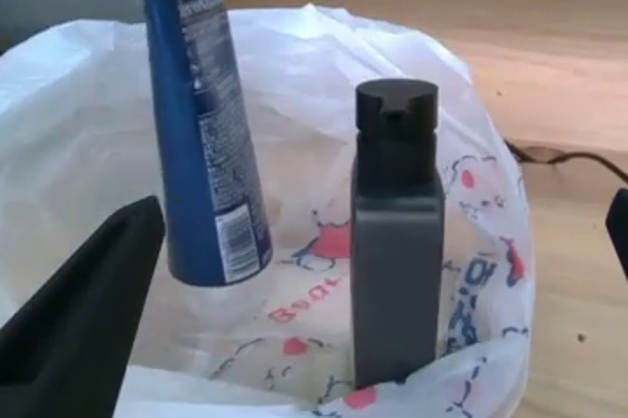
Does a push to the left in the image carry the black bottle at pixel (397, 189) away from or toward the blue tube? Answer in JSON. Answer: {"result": "toward"}
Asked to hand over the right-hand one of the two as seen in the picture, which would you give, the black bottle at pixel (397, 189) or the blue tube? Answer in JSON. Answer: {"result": "the black bottle"}
